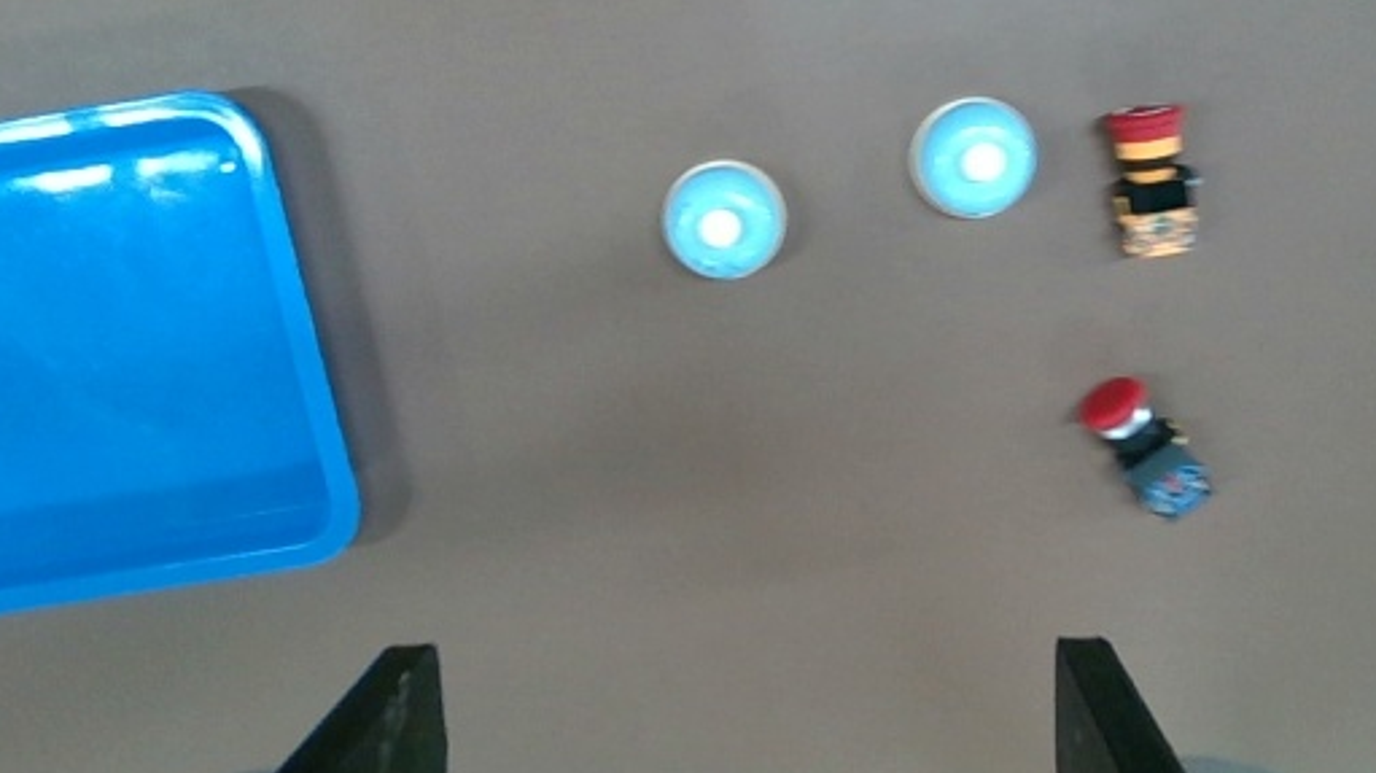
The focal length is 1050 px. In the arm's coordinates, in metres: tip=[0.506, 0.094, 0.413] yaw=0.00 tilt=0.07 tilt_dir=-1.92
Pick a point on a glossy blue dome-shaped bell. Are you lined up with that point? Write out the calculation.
Glossy blue dome-shaped bell: at (976, 149)
Where the gripper would land: (808, 250)
Offset right in the picture ≈ 0.086 m
Offset up in the picture ≈ 0.057 m
Picture right, in the arm's axes = (cos(yaw), sin(yaw)) = (cos(0.00), sin(0.00)) = (1.000, 0.000)
Picture up, in the arm's axes = (-sin(yaw), cos(yaw)) = (0.000, 1.000)
Move = offset right · picture right + offset up · picture up = 0.086 · (1.000, 0.000) + 0.057 · (0.000, 1.000) = (0.086, 0.057) m
Goal = tip + move = (0.506, 0.094) + (0.086, 0.057) = (0.592, 0.151) m
Length of the move = √(0.086² + 0.057²) = 0.103 m
Lined up (within 0.02 m)? 0.103 ≥ 0.02, so no
